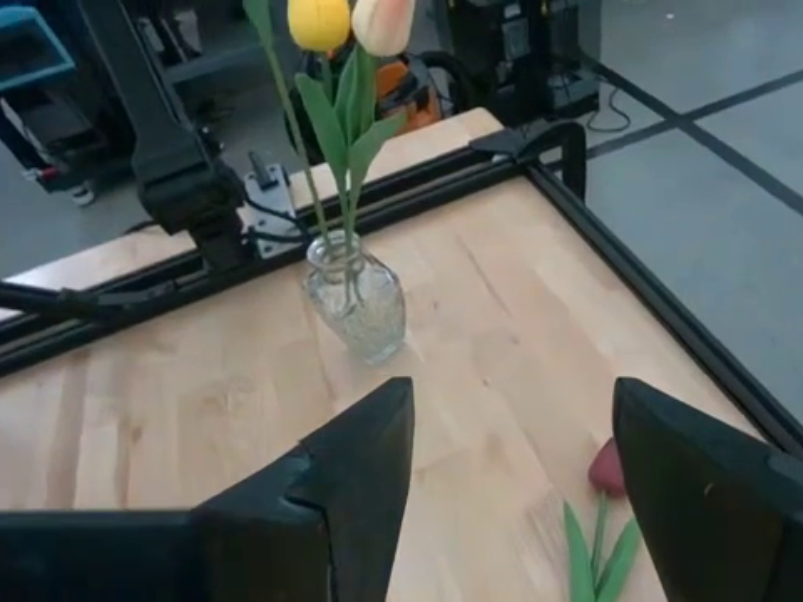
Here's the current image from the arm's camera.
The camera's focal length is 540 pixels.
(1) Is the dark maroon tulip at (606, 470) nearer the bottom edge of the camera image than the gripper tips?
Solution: yes
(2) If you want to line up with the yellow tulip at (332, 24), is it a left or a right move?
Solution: left
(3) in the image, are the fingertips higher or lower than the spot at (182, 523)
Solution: higher
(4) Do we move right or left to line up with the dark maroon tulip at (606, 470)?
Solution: right
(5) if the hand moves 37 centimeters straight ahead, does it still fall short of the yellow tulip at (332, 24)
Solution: no
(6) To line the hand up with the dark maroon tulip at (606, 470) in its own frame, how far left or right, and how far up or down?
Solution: right: 90 millimeters / down: 192 millimeters
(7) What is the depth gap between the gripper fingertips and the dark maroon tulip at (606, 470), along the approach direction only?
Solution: 224 millimeters
